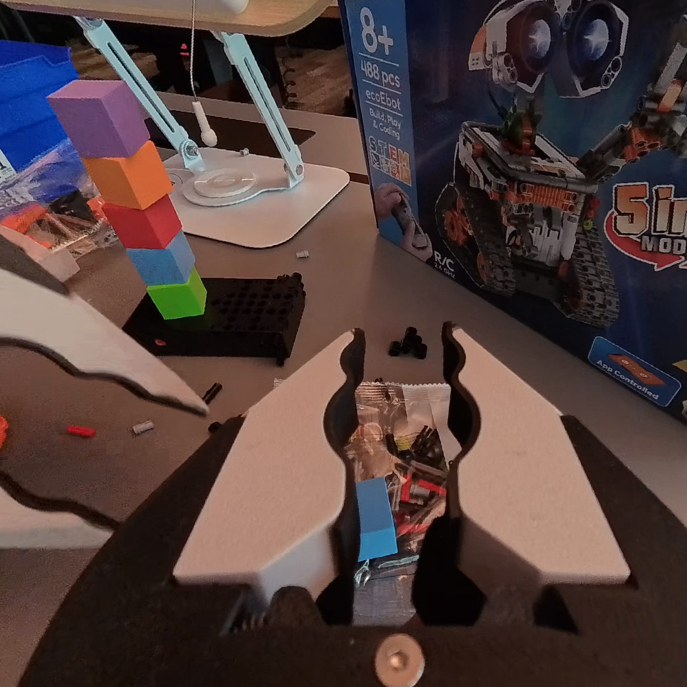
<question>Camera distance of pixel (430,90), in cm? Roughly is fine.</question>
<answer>25 cm.</answer>
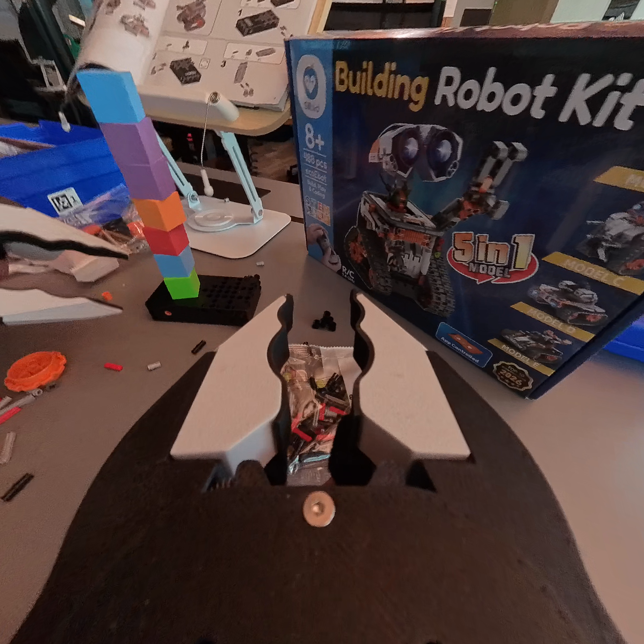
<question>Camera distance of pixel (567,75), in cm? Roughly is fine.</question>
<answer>13 cm.</answer>
